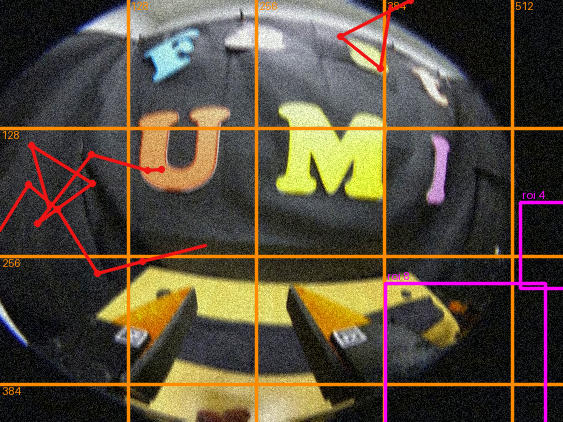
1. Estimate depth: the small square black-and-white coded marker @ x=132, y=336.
45 millimetres
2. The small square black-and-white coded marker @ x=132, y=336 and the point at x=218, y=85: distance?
612 millimetres
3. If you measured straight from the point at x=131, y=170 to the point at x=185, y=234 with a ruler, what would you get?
302 millimetres
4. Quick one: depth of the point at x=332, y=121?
438 millimetres
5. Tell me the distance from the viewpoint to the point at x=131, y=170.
437 millimetres
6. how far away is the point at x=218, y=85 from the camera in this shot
408 millimetres
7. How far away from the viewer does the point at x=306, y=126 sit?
434 millimetres
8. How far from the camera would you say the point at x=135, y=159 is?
438 millimetres
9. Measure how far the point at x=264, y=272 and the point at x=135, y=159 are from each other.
590 millimetres
